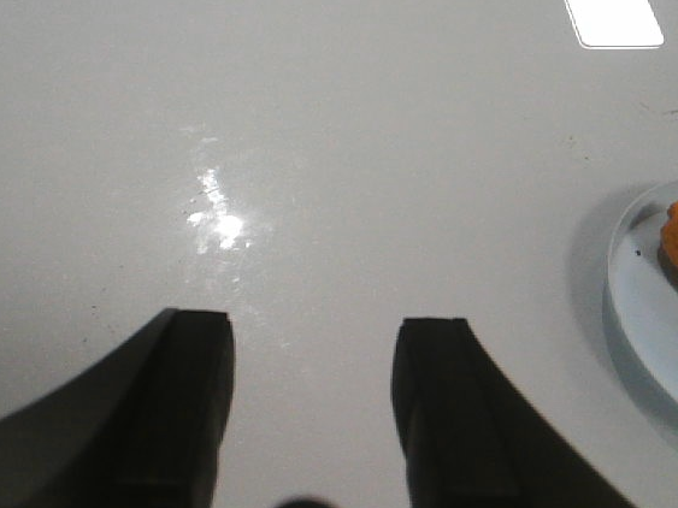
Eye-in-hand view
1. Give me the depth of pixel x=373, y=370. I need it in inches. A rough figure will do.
about 14 in
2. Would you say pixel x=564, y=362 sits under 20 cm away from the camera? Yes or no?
no
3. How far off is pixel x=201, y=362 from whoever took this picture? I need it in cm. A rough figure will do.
about 10 cm
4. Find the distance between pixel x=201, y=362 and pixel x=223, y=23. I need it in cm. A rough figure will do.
about 43 cm
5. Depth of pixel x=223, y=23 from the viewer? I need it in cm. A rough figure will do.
about 47 cm
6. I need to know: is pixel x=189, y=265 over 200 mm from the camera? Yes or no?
yes
